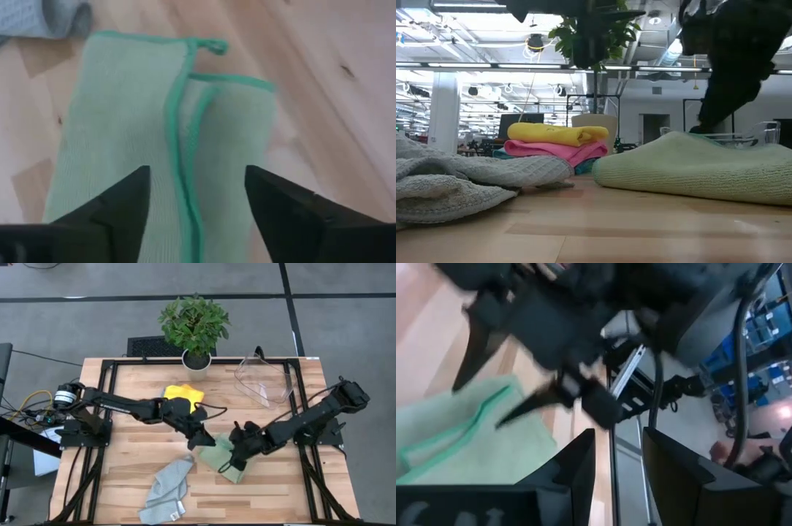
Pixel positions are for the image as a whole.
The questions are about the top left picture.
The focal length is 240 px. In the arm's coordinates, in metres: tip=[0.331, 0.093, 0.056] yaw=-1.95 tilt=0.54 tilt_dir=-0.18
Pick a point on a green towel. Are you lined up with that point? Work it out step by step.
Green towel: pixel (159, 131)
Going straight down, the gripper lands at: (199, 172)
Error right in the image ≈ -0.029 m
Error up in the image ≈ 0.029 m
Image right, in the arm's axes = (cos(yaw), sin(yaw)) = (cos(-1.95), sin(-1.95)) = (-0.370, -0.929)
Image up, in the arm's axes = (-sin(yaw), cos(yaw)) = (0.929, -0.370)
Move = error right * image right + error up * image up = -0.029 * (-0.370, -0.929) + 0.029 * (0.929, -0.370) = (0.038, 0.016) m
Target = tip + move = (0.331, 0.093) + (0.038, 0.016) = (0.369, 0.109) m
Distance to move = sqrt(0.038^2 + 0.016^2) = 0.041 m
Lined up (within 0.02 m)? 0.041 >= 0.02, so no
